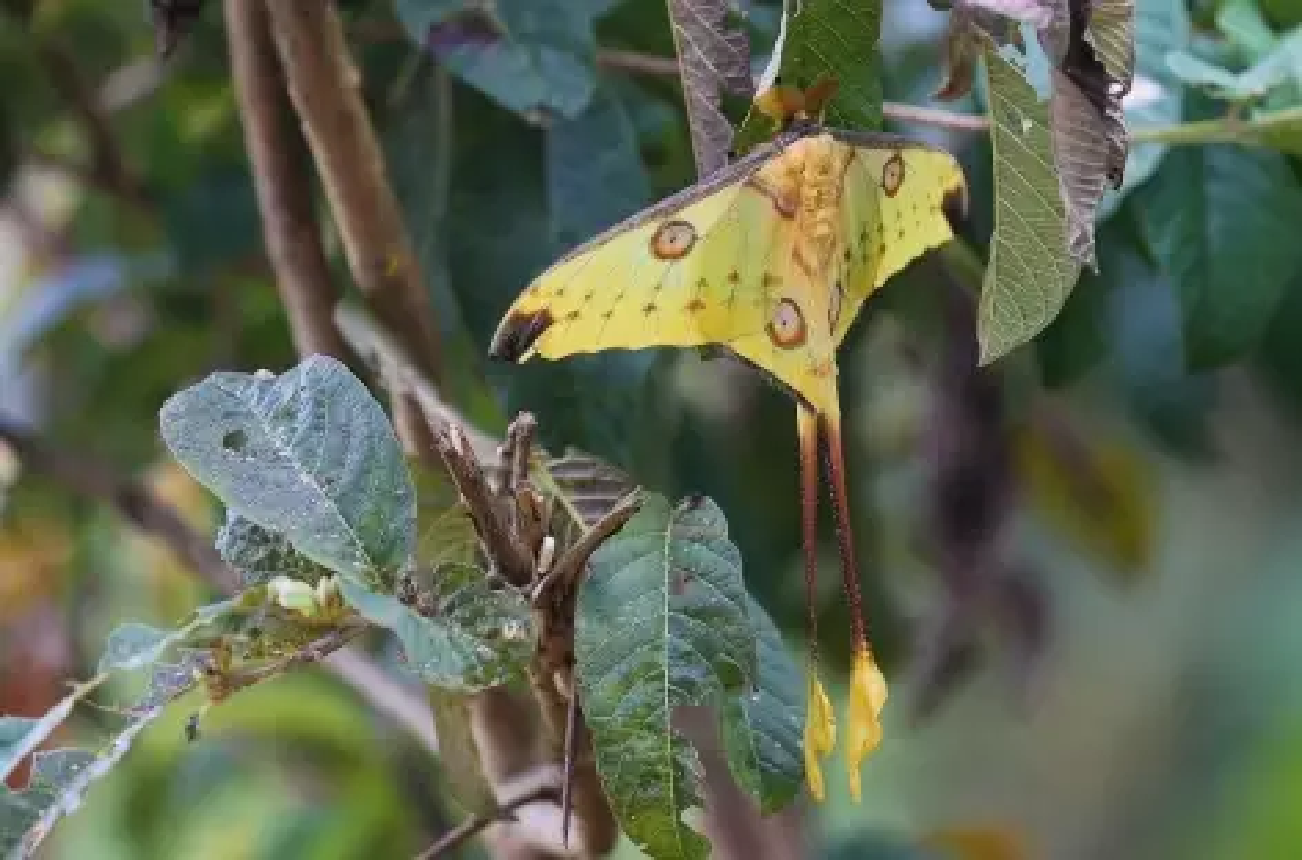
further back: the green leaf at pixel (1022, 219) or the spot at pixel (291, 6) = The spot at pixel (291, 6)
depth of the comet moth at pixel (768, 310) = 76.6 cm
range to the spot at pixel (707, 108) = 78.1 cm
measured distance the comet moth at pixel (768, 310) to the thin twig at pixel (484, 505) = 10.4 cm
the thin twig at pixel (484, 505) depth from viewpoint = 74.8 cm
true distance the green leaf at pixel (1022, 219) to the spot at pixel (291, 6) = 29.5 cm
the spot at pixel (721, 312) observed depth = 76.5 cm
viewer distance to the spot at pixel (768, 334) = 76.7 cm
